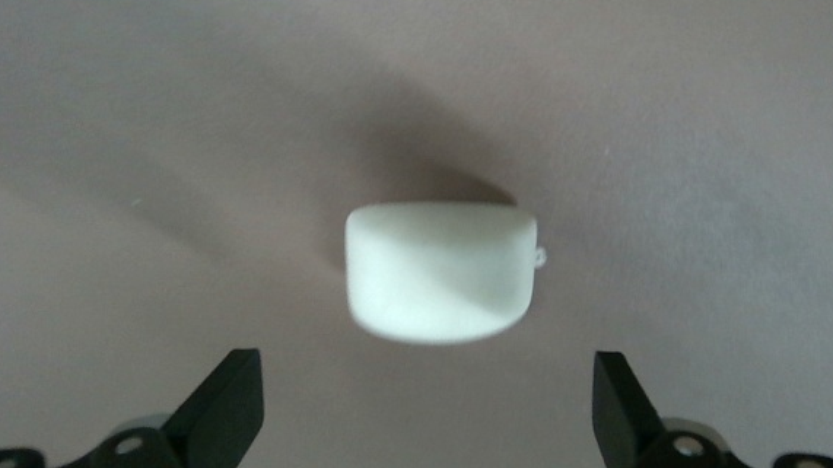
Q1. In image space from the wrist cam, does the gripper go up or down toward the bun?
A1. up

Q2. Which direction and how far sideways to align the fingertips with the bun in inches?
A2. 0.2 to the right

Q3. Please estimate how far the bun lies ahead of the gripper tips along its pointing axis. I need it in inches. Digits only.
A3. 0.5

